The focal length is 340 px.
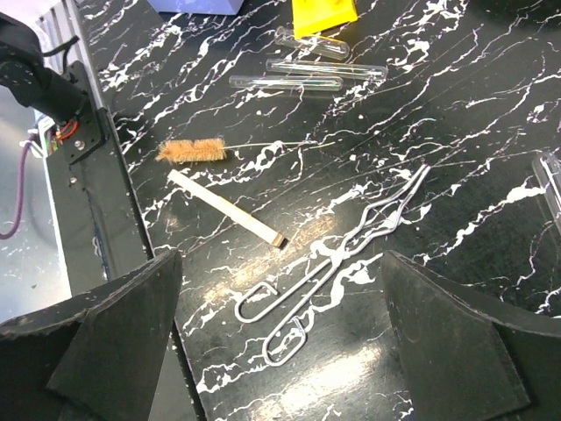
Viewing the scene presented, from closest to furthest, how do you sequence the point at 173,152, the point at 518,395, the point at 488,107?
1. the point at 518,395
2. the point at 488,107
3. the point at 173,152

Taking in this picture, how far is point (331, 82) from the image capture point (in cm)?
39.8

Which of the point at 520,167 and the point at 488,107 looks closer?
the point at 520,167

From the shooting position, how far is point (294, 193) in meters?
0.37

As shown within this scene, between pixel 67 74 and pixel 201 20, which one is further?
pixel 67 74

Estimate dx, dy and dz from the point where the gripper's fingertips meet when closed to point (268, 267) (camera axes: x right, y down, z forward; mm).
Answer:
(-14, 35, 208)

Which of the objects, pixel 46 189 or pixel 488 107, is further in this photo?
pixel 46 189

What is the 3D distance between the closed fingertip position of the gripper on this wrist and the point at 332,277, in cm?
19.3

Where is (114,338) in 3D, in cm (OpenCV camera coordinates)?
(-4.5, 3.3, 9.1)

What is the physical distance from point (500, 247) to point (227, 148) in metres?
0.31

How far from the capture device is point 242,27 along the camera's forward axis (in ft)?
1.57

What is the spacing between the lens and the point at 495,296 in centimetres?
28.0

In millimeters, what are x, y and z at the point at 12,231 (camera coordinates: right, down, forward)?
(-412, 26, 515)

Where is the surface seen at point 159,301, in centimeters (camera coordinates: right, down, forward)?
(-4.4, 3.1, 12.2)

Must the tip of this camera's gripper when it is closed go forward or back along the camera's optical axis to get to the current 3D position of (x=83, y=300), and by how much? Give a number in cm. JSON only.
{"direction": "back", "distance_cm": 5.7}

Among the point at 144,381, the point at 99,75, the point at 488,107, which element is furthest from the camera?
the point at 99,75

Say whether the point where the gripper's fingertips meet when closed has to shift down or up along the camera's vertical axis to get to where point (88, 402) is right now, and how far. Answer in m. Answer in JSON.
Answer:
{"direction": "down", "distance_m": 0.024}

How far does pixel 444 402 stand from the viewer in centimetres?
9.0

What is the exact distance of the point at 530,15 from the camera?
34.0 centimetres

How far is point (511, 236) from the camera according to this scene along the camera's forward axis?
11.37 inches

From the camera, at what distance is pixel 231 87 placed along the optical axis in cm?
44.8

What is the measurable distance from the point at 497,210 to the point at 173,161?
1.204 ft

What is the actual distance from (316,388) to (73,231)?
1.250 ft

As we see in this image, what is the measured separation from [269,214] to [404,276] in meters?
0.26

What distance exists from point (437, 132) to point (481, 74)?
75 mm

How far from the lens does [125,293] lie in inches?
3.82

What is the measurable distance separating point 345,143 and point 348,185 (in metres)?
0.05
